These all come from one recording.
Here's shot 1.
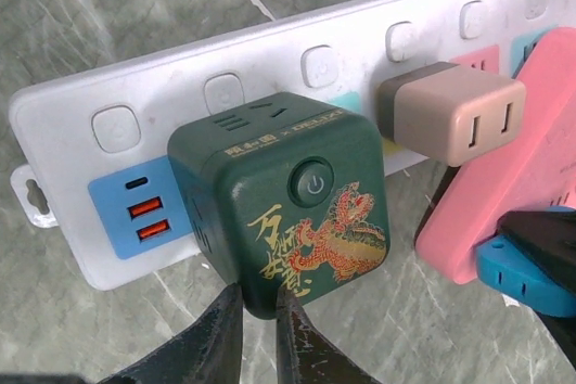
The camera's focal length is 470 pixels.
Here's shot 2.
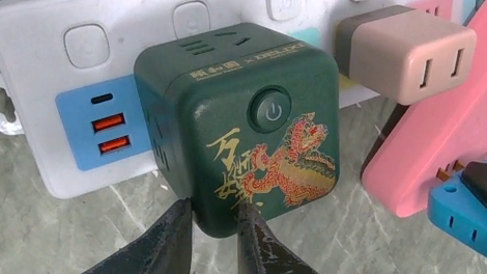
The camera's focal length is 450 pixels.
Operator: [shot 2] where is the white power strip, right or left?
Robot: left
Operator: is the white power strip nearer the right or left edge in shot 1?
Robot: left
